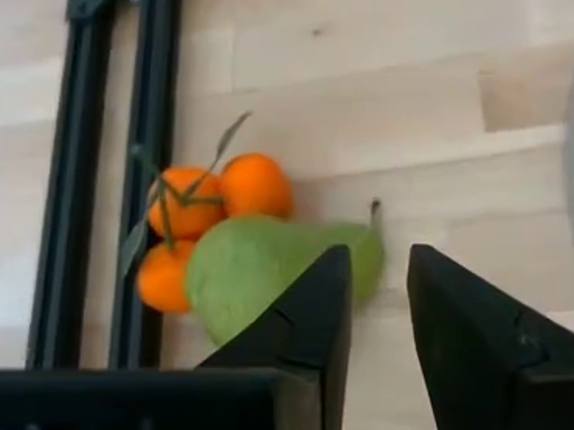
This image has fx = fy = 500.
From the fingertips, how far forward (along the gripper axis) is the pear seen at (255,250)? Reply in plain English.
The remaining forward travel before the fingers are even with the pear seen at (255,250) is 9.9 cm.
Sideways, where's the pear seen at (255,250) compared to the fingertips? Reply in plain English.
The lateral move that lines the hand up with the pear seen at (255,250) is 4.2 cm left.
